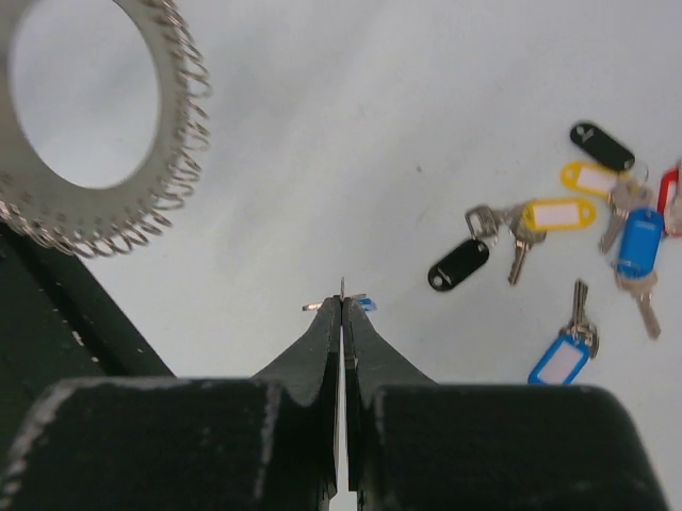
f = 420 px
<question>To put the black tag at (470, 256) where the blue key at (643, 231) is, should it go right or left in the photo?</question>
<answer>right</answer>
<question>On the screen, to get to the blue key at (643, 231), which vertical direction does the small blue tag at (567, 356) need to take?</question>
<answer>up</answer>
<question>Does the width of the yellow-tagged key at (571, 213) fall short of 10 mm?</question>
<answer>nope</answer>
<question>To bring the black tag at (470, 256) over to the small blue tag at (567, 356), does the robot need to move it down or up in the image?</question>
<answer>down</answer>
